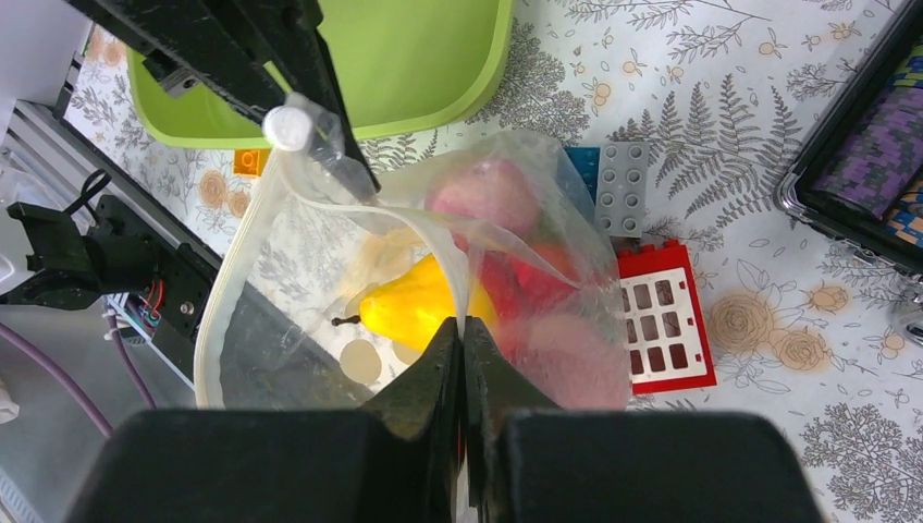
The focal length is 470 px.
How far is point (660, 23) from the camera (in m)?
0.338
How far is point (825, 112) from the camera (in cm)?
30.7
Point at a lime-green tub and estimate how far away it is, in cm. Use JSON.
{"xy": [418, 49], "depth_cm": 40.2}
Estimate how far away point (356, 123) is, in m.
0.428
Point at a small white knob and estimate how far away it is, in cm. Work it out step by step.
Pixel: (286, 122)
Opposite edges: (264, 120), (310, 135)
Size in pixels = √((310 - 264)² + (135 - 120)²) = 48 px
Actual size ≈ 1.7 cm
Distance = focal length · actual size / size in pixels = 470 · 1.7 / 48 = 16.6 cm
